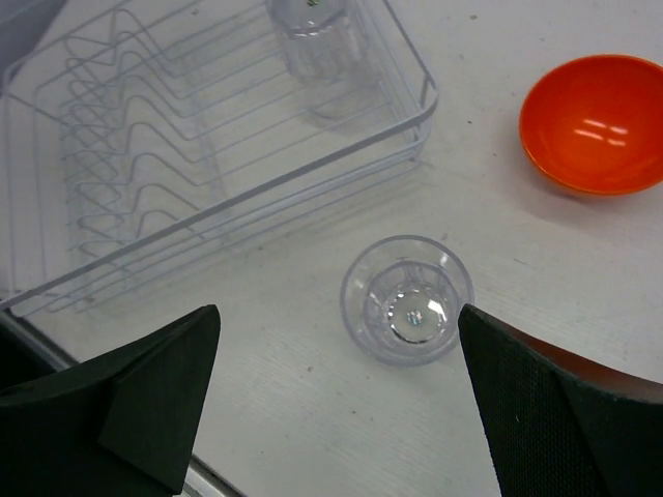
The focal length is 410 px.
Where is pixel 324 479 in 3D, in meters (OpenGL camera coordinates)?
(-0.012, -0.177, -0.318)

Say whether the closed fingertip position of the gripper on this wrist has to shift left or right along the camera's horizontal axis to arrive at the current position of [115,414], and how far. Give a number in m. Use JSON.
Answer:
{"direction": "left", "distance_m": 0.044}

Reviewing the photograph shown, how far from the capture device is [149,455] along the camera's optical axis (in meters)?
0.096

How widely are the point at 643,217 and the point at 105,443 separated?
37.1 cm

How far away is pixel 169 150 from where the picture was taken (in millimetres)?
456

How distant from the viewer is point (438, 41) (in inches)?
15.89

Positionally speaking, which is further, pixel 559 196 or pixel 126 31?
pixel 126 31

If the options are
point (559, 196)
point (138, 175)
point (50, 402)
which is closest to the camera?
point (50, 402)

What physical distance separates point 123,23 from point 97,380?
620 mm

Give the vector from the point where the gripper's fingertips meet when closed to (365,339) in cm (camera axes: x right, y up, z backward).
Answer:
(2.3, -5.2, -19.1)

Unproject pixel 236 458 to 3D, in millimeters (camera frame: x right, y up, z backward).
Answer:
(-87, -171, -340)

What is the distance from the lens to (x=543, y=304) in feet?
1.029

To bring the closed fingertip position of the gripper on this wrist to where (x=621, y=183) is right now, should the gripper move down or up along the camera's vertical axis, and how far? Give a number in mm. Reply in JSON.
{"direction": "up", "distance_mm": 69}

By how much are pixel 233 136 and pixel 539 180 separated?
0.305 meters

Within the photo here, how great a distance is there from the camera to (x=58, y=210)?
0.474 metres

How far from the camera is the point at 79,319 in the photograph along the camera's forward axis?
0.422 metres

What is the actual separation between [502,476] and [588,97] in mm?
308

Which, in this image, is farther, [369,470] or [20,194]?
[20,194]

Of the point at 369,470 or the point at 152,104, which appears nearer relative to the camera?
the point at 369,470

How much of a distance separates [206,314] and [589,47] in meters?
0.407

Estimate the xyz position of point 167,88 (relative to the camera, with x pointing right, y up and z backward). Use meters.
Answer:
(-0.206, 0.199, -0.482)

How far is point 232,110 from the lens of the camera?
448 millimetres

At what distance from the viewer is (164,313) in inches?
15.66

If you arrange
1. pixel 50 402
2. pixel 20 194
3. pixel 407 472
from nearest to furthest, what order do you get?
pixel 50 402
pixel 407 472
pixel 20 194

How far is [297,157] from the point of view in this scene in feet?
1.341

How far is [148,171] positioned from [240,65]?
0.160 metres

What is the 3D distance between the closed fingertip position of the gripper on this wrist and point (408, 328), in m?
0.198
